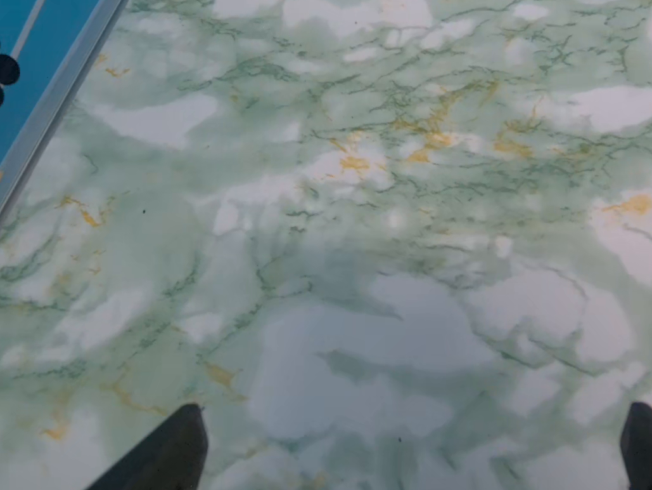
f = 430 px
Query: Of the spot at pixel [197, 273] and the spot at pixel [310, 9], which has the smaller depth?
Result: the spot at pixel [197, 273]
Query: Estimate the camera's range to the spot at pixel [388, 278].
Result: ~17.3 centimetres
Query: In terms of depth, which comes first from the camera: the spot at pixel [593, 244] or the spot at pixel [115, 239]?
Result: the spot at pixel [593, 244]
Query: How far is the spot at pixel [208, 330] from where the picture was taken?
Result: ~18.7 centimetres
Query: 10 centimetres — is the spot at pixel [181, 254] closer than that to the camera?
Result: no
Query: Length of the straight line joining the spot at pixel [115, 239] and the spot at pixel [181, 254]?
Result: ~3.4 centimetres
